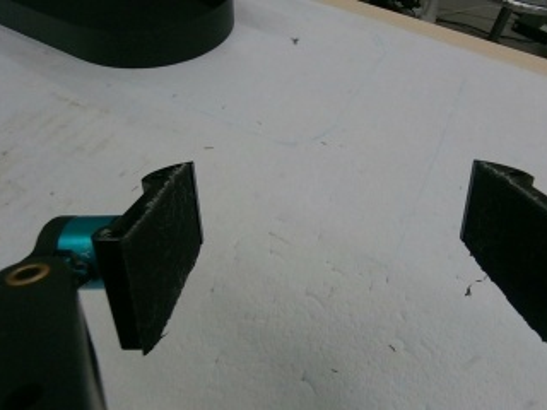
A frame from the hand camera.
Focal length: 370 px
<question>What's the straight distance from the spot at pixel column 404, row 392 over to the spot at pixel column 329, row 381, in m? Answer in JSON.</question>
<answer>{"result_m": 0.032}</answer>
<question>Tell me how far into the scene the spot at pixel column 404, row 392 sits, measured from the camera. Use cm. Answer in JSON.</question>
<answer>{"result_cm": 15.1}</answer>
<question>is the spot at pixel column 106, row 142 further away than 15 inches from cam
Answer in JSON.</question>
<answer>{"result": false}</answer>
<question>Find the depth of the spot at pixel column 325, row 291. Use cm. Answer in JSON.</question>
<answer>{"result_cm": 17.9}</answer>
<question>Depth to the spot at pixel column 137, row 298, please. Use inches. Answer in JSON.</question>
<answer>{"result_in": 3.1}</answer>
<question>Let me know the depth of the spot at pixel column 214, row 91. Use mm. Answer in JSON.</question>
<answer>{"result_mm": 275}</answer>
